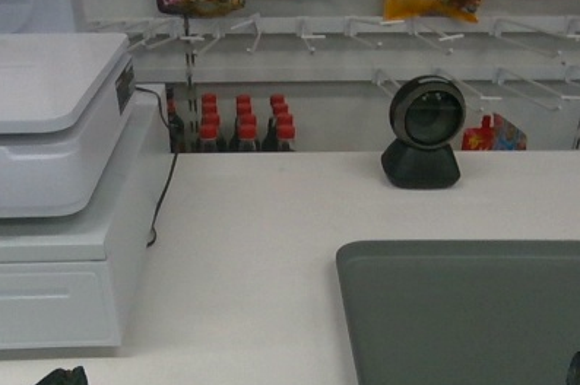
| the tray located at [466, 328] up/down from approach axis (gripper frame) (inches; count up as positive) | -9.5 |
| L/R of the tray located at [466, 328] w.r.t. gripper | right |
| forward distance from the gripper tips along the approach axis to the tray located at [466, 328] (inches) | 12.4 |
